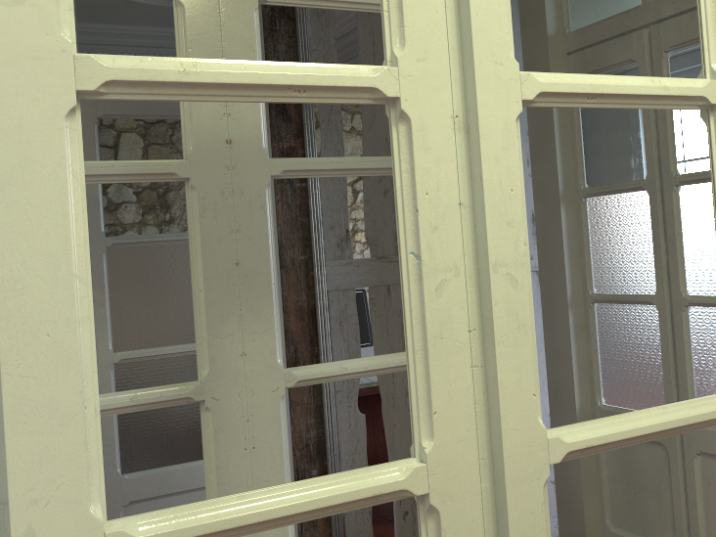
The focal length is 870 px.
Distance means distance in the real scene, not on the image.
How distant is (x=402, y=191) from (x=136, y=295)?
2.38 m

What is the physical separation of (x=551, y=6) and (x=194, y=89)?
2931mm

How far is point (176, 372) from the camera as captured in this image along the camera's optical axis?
324 centimetres

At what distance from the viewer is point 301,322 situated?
3.45 metres

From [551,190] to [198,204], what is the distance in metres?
2.13

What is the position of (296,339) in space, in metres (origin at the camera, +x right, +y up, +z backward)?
(-0.24, -0.28, -3.44)

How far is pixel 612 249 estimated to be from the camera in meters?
3.36

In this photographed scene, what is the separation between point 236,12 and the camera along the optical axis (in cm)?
176

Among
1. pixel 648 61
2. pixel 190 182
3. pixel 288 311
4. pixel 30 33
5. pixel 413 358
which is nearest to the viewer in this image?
pixel 30 33

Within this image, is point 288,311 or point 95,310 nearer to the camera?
point 95,310

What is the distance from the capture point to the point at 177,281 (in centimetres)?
324

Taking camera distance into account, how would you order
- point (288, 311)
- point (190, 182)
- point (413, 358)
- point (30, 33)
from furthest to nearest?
1. point (288, 311)
2. point (190, 182)
3. point (413, 358)
4. point (30, 33)

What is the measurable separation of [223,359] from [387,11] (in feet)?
3.15

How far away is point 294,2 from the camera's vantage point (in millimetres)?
1826

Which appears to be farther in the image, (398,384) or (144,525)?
(398,384)

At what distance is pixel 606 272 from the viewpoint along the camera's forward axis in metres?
3.41

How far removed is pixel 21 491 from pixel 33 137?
0.31 metres

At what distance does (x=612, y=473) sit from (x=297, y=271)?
1506 mm

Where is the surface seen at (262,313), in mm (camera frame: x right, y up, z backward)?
(-192, -91, -1779)

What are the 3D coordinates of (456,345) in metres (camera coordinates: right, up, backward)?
(0.11, -0.09, -0.98)

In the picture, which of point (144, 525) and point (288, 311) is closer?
point (144, 525)

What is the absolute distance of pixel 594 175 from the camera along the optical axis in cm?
342

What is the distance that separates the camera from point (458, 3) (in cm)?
101
